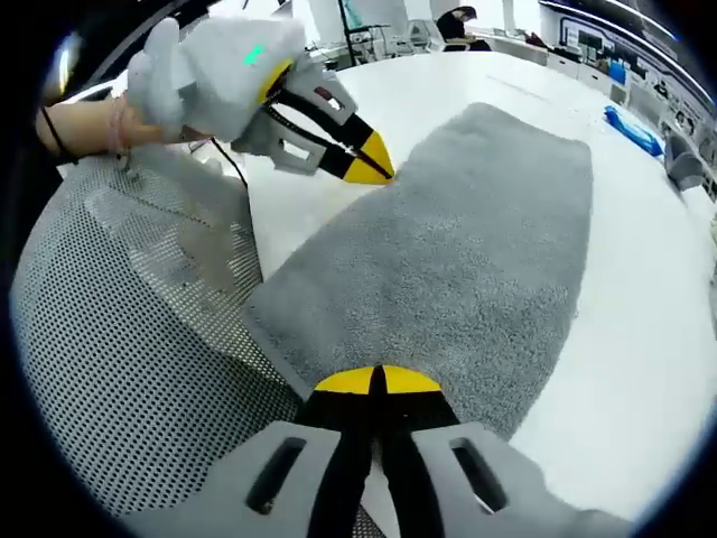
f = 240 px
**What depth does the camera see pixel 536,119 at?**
251 mm

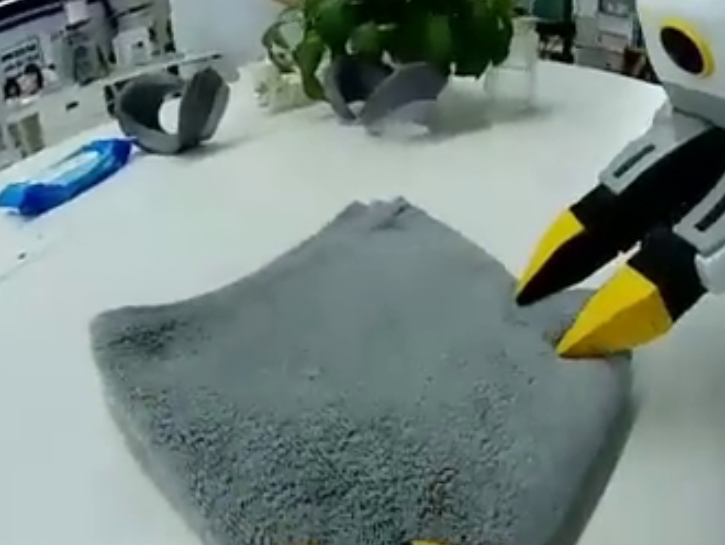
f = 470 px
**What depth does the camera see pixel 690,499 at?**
129 mm

